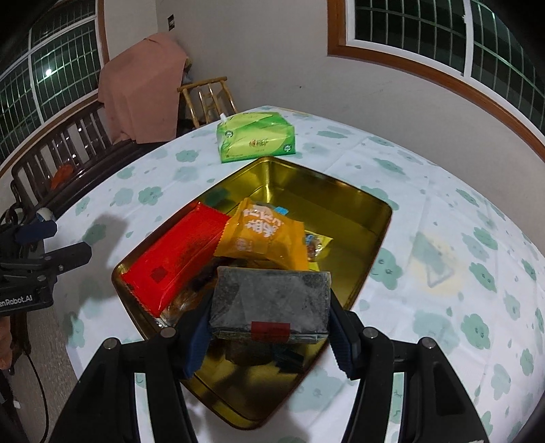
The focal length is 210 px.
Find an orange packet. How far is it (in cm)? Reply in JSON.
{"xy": [258, 232], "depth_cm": 16.9}
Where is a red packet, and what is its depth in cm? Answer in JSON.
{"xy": [176, 257], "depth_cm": 15.9}
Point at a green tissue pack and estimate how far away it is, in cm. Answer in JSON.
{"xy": [247, 136], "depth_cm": 32.5}
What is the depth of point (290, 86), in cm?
109.3
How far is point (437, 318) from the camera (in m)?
0.153
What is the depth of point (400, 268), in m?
0.198
